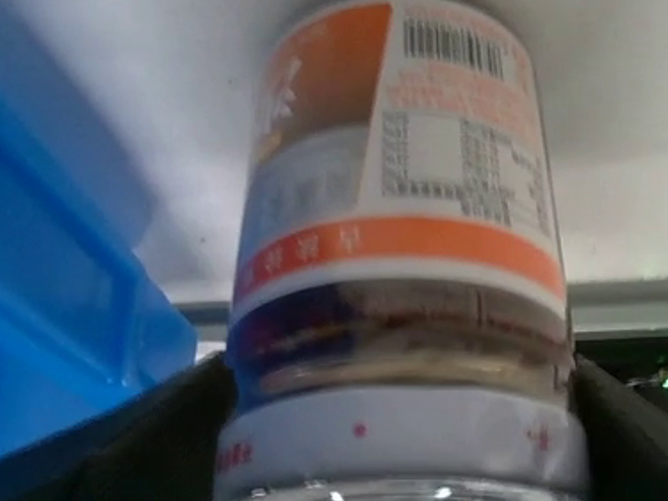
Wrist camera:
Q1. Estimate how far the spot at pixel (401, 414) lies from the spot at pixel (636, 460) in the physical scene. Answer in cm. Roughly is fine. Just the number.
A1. 3

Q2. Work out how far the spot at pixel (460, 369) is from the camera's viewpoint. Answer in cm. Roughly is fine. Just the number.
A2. 9

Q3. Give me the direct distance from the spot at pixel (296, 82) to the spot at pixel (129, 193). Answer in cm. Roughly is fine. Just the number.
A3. 9

